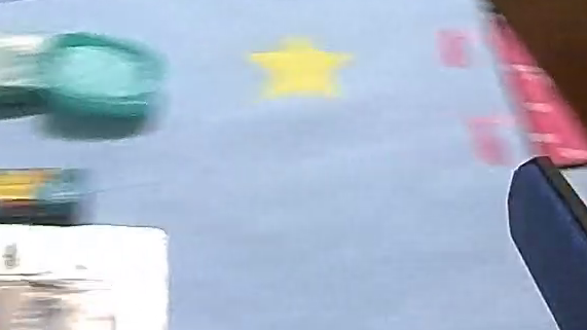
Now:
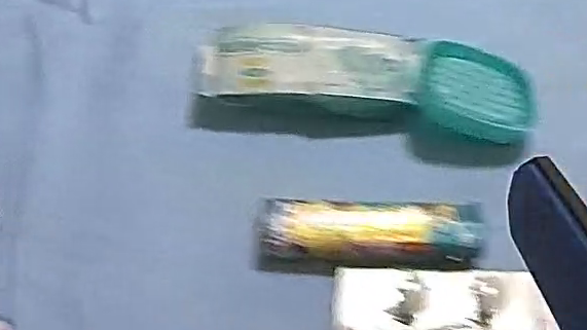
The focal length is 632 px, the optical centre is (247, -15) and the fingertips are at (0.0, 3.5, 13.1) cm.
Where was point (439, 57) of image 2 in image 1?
[66, 47]
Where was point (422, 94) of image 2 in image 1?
[50, 79]
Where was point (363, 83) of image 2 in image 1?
out of view
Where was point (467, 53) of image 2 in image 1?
[93, 42]
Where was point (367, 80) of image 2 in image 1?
[3, 72]
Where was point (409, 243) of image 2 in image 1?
[15, 200]
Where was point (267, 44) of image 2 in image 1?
out of view
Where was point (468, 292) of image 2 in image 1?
[59, 243]
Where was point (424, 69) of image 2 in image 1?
[53, 59]
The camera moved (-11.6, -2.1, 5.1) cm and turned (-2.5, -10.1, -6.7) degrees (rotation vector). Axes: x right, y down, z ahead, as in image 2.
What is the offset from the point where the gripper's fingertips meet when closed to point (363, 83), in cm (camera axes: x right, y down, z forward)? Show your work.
Same point in image 1: out of view, so can't triangulate
Depth by eye ≈ 25.0 cm
Right of the camera ≈ 4.7 cm
Down from the camera ≈ 4.0 cm
From the fingertips = (right, down, depth) - fingertips = (4.7, 4.0, 25.0) - (0.0, 3.5, 13.1) = (4.7, 0.5, 11.9) cm
Between the fingers? no
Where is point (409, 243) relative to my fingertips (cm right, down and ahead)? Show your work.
Same point in image 1: (15, 200)
Lens distortion: too large to triangulate
Depth by eye ≈ 19.9 cm
Right of the camera ≈ 5.6 cm
Down from the camera ≈ 8.8 cm
From the fingertips = (right, down, depth) - fingertips = (5.6, 8.8, 19.9) - (0.0, 3.5, 13.1) = (5.6, 5.3, 6.8) cm
Between the fingers? no
